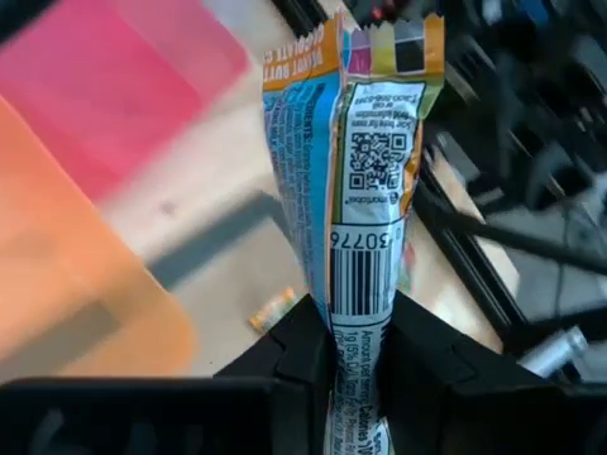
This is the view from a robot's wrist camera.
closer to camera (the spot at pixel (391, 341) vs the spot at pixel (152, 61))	The spot at pixel (391, 341).
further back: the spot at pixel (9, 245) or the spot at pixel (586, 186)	The spot at pixel (586, 186).
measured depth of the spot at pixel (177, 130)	14.7 in.
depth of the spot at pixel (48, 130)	11.8 in.
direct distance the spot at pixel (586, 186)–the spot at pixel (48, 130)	17.5 in.
